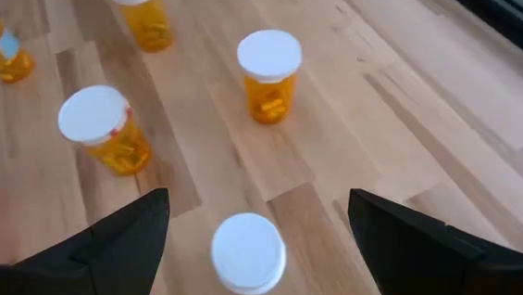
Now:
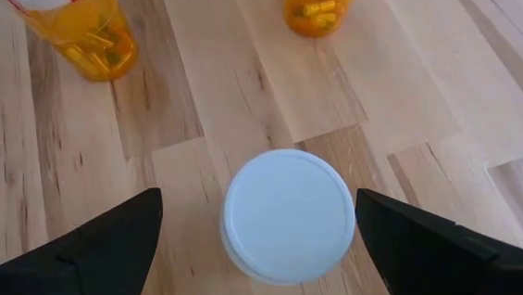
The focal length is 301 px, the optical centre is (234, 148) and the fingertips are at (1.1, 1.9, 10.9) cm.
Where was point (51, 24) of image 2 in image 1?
[98, 150]
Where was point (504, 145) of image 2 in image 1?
[413, 182]
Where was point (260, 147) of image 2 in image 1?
[240, 208]
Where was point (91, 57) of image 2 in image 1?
[120, 161]
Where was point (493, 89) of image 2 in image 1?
[401, 143]
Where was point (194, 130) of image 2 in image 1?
[195, 201]
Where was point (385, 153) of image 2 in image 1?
[330, 200]
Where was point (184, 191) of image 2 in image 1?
[191, 246]
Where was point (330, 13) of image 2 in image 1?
[280, 106]
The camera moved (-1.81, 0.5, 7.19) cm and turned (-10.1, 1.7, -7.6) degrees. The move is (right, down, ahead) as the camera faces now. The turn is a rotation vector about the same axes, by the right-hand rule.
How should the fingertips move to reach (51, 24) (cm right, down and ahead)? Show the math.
Same point in image 1: (98, 150)
Lens distortion: small
With the camera's turn undone = (98, 150) rotated by (10.1, -1.7, 7.6) degrees = (89, 77)
Disparity in y = 77 - 24 = 53 px
Pixels from centre = 77 - 148 = -71 px
Depth = (focal length * move down - pixels from centre * move ahead) / disparity = (301 * 0.5 - (-71) * 7.19) / 53 = (150.5 - (-510.49)) / 53 = 660.99 / 53 = 12.5 cm
Right of the camera = (x - centre x) * depth / focal length = (51 - 234) * 12.5 / 301 = -7.6 cm
Down from the camera = (y - centre y) * depth / focal length = (24 - 148) * 12.5 / 301 = -5.1 cm
From the fingertips = (right, down, depth) - fingertips = (-7.6, -5.1, 12.5) - (1.1, 1.9, 10.9) = (-8.7, -7.0, 1.6) cm
Between the fingers? no
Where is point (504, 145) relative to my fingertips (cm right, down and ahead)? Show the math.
Same point in image 1: (413, 182)
Lens distortion: small
With the camera's turn undone = (413, 182) rotated by (10.1, -1.7, 7.6) degrees = (397, 151)
Disparity in x = 397 - 504 = -107 px
Pixels from centre = 397 - 234 = 163 px
Depth = (focal length * move right - pixels from centre * move ahead) / disparity = (301 * (-1.81) - 163 * 7.19) / (-107) = (-544.81 - 1171.97) / (-107) = -1716.78 / (-107) = 16.0 cm
Right of the camera: about 14.5 cm
Down from the camera: about -0.2 cm
From the fingertips = (right, down, depth) - fingertips = (14.5, -0.2, 16.0) - (1.1, 1.9, 10.9) = (13.4, -2.1, 5.1) cm
Between the fingers? no
